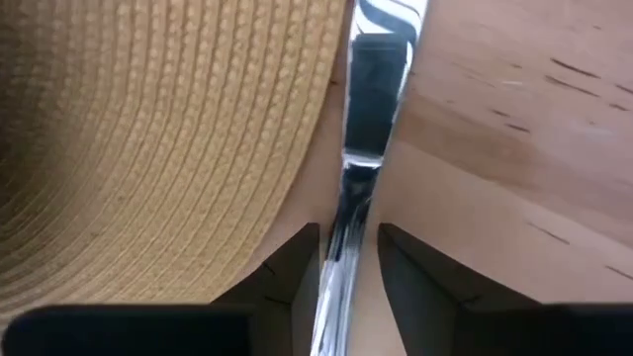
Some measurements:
pixel (94, 229) z distance from camera (inches) ... 5
the knife at (368, 109) z distance from camera (inches) ... 4
the mat at (148, 129) z distance from camera (inches) ... 4
pixel (587, 242) z distance from camera (inches) ... 4
pixel (307, 269) z distance from camera (inches) ... 3
